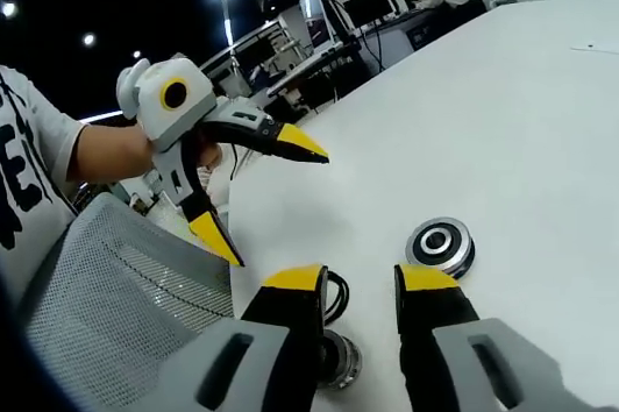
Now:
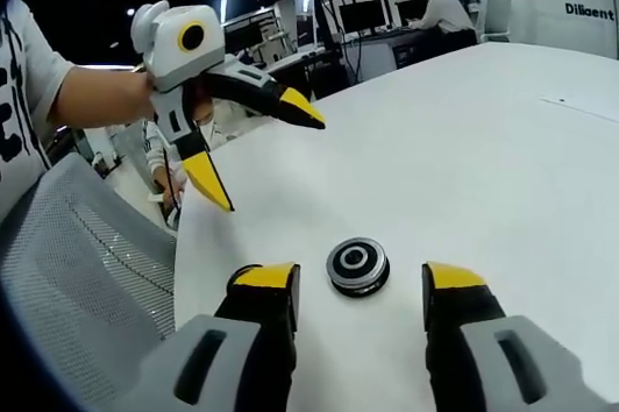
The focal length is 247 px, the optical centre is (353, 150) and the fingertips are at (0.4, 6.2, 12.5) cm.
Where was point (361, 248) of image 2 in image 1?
[442, 229]
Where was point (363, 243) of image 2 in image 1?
[444, 224]
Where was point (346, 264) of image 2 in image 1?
[427, 249]
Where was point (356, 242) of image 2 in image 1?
[436, 223]
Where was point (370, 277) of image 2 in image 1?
[455, 261]
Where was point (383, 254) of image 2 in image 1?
[467, 234]
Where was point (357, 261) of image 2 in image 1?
[440, 244]
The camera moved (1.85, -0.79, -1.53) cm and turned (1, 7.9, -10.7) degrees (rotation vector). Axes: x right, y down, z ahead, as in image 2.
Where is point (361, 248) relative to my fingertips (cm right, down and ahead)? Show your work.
In image 1: (442, 229)
Lens distortion: too large to triangulate
Depth by eye ≈ 16.2 cm
Right of the camera ≈ 0.5 cm
Down from the camera ≈ 6.8 cm
From the fingertips = (right, down, depth) - fingertips = (0.5, 6.8, 16.2) - (0.4, 6.2, 12.5) = (0.1, 0.6, 3.7) cm
Between the fingers? no
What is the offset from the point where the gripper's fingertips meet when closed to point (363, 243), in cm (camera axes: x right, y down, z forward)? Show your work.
In image 1: (444, 224)
Lens distortion: too large to triangulate
Depth by eye ≈ 16.7 cm
Right of the camera ≈ 0.7 cm
Down from the camera ≈ 6.6 cm
From the fingertips = (right, down, depth) - fingertips = (0.7, 6.6, 16.7) - (0.4, 6.2, 12.5) = (0.3, 0.4, 4.2) cm
Between the fingers? no
